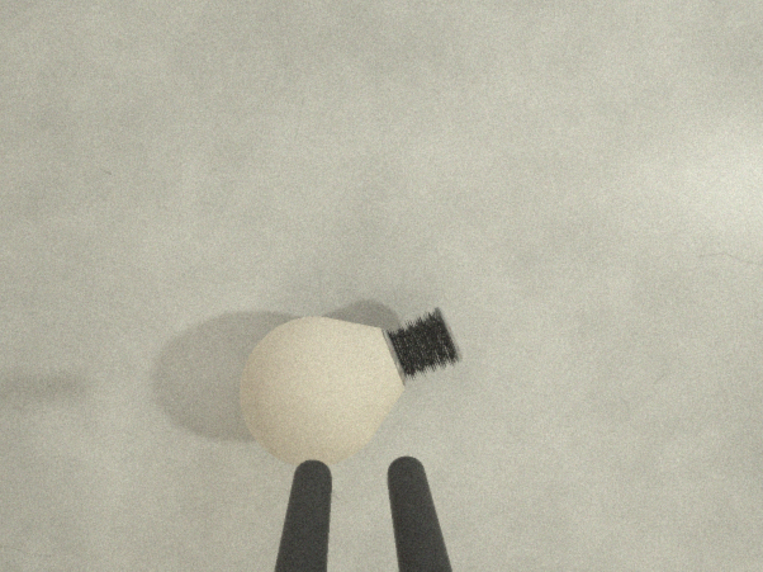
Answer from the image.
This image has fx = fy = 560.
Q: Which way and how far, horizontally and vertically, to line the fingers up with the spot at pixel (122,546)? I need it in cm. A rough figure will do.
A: 11 to the left, then 9 down
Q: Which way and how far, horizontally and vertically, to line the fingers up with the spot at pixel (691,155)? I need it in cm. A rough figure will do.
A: 15 to the right, then 9 up
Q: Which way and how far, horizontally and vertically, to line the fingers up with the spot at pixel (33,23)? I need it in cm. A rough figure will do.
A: 13 to the left, then 14 up
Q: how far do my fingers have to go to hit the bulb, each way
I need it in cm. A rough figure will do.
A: 1 to the left, then 0 up, then 6 forward
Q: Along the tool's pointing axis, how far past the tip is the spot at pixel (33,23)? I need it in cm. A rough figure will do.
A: 12
